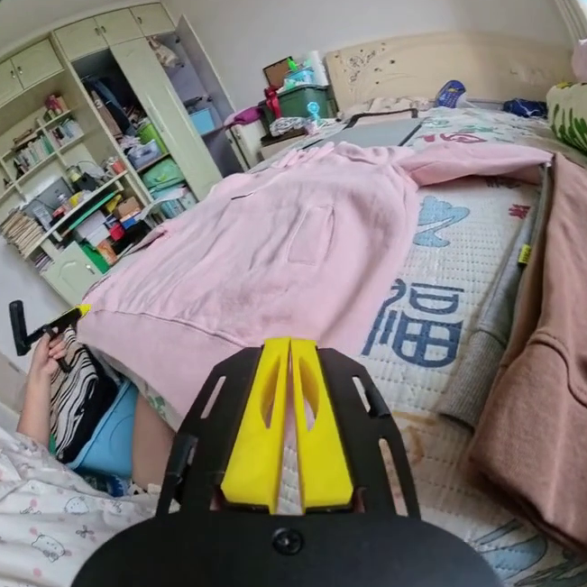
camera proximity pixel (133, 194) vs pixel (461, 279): Pixel (461, 279).
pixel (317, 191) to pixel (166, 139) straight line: 13.5 feet.
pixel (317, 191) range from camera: 2.2 feet.
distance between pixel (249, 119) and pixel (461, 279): 13.3 feet.
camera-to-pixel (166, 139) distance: 11.3 feet.
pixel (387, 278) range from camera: 1.2 feet.
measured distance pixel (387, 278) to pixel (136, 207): 13.9 feet.
